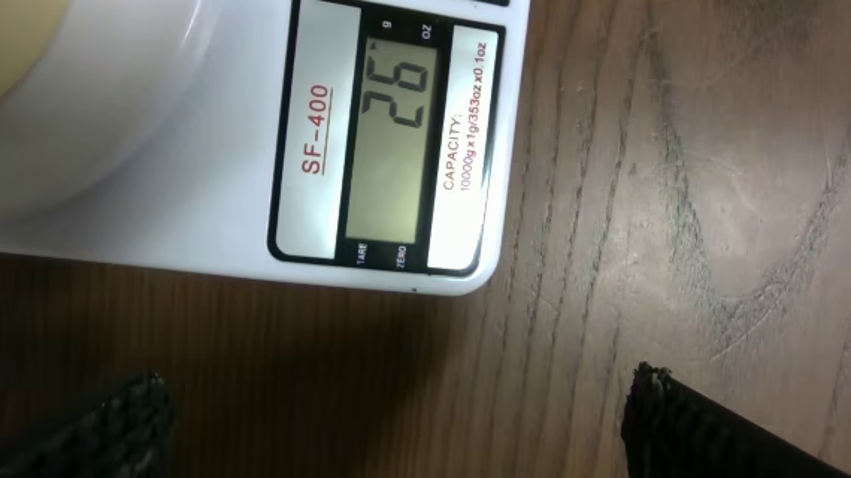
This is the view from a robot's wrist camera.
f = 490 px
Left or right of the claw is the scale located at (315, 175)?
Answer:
The answer is left.
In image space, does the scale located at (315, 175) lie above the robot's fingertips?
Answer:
Yes.
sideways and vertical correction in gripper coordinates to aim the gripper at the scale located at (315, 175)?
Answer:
The gripper should go 0.022 metres to the left and 0.030 metres up.
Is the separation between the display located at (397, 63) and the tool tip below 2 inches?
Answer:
no
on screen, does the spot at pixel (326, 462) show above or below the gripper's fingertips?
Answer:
The spot at pixel (326, 462) appears below the gripper's fingertips in the photo.
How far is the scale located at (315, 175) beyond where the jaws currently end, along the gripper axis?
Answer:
0.047 metres in the pointing direction.
